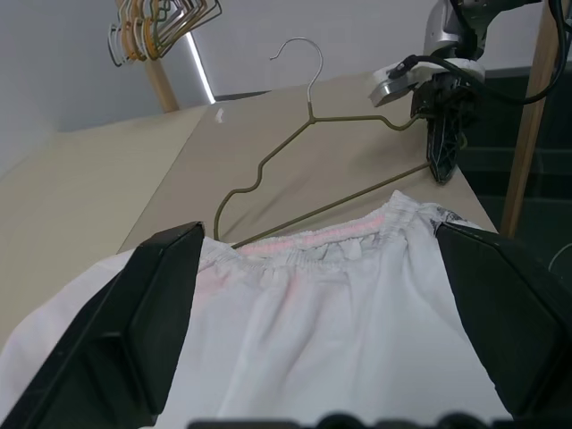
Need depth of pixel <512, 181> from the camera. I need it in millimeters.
890
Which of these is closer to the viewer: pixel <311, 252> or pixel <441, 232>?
pixel <441, 232>
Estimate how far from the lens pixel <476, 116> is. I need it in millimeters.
360
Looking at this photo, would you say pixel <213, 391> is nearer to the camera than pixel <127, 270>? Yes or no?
No.
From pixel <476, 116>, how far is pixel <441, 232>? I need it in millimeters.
317
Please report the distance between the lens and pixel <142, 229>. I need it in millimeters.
431
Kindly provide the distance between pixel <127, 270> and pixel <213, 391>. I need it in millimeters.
181
